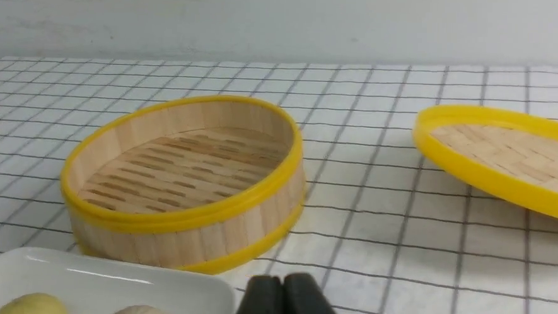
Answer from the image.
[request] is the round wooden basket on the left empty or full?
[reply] empty
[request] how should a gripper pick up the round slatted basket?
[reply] pinch it gently by the side wall and keep it level, without squeezing hard enough to bend it.
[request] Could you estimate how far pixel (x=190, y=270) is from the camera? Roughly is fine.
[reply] Roughly 42 cm.
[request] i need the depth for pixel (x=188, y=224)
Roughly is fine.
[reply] 40 cm or so.
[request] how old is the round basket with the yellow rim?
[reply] can't tell from the photo
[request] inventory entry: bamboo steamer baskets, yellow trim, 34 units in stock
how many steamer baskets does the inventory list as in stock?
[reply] 34 units
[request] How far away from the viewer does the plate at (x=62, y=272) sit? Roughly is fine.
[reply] Estimated at 44 cm.
